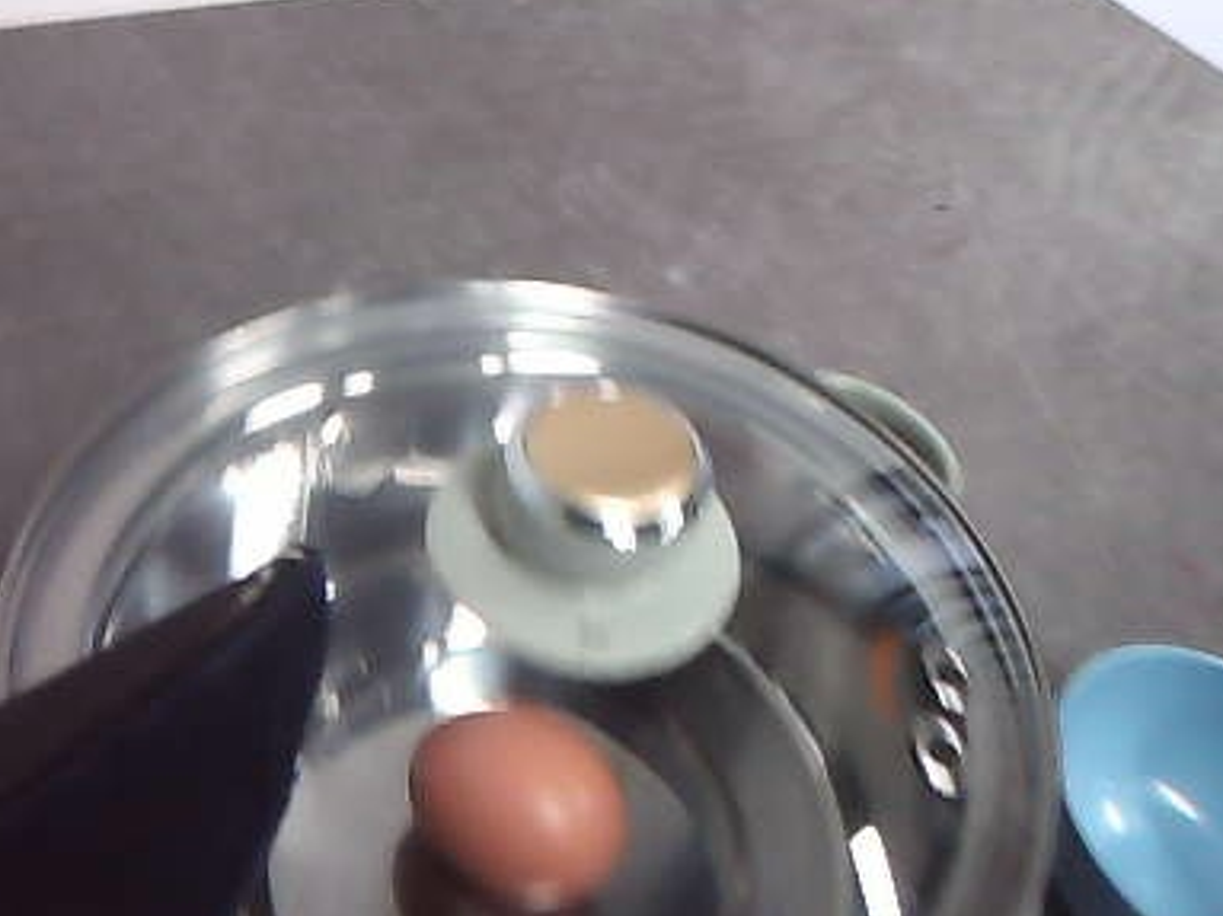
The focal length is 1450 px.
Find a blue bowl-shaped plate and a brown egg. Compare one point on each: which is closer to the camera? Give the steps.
Blue bowl-shaped plate: at (1192, 879), depth ≈ 48.3 cm
Brown egg: at (518, 802), depth ≈ 36.3 cm
Comparison: 36.3 < 48.3
Closer: brown egg
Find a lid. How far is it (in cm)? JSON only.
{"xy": [566, 499], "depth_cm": 30.1}
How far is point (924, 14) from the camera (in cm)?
100.9
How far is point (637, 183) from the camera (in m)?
0.747
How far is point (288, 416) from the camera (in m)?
0.381
